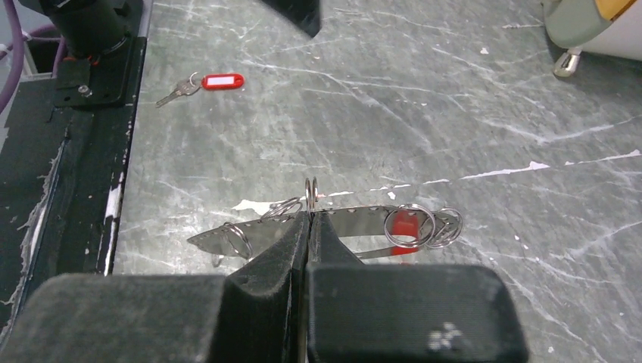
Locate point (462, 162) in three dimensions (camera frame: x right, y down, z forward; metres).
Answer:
(0.142, -0.019, 0.344)

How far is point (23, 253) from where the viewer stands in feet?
0.900

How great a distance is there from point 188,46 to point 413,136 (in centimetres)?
30.2

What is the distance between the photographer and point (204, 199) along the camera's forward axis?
1.022 feet

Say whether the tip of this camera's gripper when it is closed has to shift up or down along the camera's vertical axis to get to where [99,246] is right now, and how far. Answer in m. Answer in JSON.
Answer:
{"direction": "down", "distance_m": 0.040}

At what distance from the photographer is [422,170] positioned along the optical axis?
33.7 cm

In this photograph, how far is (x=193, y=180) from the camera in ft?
1.053

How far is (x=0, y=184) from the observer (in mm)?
304

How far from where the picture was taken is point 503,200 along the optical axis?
1.063 ft

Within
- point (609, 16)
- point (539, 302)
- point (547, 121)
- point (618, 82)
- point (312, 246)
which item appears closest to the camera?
point (312, 246)

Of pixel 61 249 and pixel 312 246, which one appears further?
pixel 61 249

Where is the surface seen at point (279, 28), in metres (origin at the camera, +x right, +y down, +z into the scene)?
(-0.063, -0.203, 0.438)

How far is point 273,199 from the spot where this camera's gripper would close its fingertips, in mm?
171

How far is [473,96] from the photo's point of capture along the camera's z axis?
391 millimetres

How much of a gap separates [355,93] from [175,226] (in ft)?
0.789

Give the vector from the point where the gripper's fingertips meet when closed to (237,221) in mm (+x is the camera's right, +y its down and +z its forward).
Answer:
(-76, 20, 152)

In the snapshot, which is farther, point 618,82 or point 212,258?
point 618,82

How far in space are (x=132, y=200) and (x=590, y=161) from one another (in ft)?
1.552

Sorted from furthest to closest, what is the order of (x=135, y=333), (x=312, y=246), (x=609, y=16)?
(x=609, y=16) → (x=312, y=246) → (x=135, y=333)

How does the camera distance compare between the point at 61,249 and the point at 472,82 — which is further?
the point at 472,82

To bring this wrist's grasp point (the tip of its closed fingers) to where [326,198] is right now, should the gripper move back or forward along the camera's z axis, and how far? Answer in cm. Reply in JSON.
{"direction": "forward", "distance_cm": 16.8}

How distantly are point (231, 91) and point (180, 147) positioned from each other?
0.290 ft

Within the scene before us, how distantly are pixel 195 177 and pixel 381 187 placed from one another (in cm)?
18.3

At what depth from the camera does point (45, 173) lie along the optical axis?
0.312 m

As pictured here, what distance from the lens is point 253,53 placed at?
1.351 feet

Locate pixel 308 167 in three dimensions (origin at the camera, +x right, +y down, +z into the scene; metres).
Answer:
(-0.019, -0.013, 0.333)

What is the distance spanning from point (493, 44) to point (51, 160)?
1.758 ft
